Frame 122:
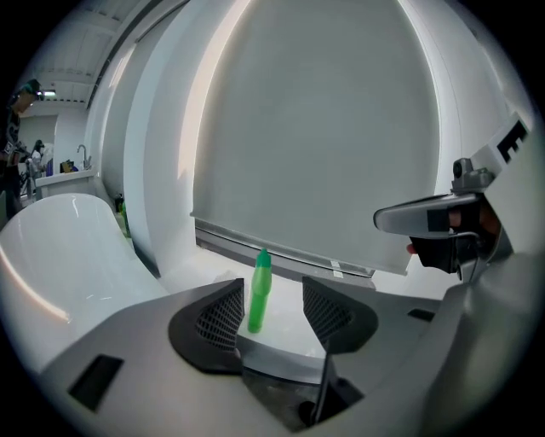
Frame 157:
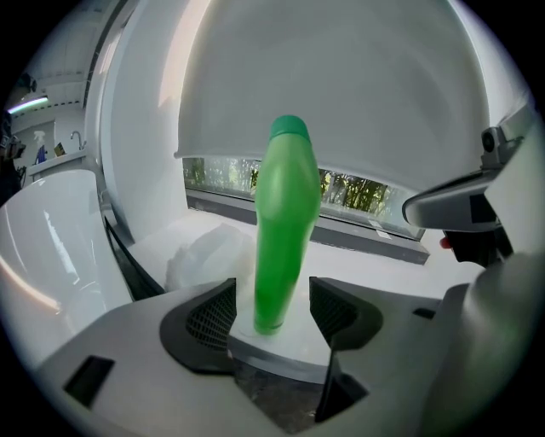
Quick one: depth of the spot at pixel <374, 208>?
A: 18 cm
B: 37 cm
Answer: B
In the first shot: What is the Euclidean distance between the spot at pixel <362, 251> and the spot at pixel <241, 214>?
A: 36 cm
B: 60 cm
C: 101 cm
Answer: A
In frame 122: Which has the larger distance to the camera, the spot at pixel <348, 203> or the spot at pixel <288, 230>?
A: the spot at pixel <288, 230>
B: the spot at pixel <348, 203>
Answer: A
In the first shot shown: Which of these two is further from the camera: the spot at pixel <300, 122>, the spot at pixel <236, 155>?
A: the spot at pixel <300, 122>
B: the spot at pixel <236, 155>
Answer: B
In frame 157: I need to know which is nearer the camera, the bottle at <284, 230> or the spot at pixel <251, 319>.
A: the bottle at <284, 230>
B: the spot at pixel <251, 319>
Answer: A
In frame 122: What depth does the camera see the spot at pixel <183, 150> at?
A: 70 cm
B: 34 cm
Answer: B
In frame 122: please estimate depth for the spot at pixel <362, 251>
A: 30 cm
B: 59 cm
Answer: A
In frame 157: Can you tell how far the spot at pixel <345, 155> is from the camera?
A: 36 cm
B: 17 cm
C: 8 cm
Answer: B
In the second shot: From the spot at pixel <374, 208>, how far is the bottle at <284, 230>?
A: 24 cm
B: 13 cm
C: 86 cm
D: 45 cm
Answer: D
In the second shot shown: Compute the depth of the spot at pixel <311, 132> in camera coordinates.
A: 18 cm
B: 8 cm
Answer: A
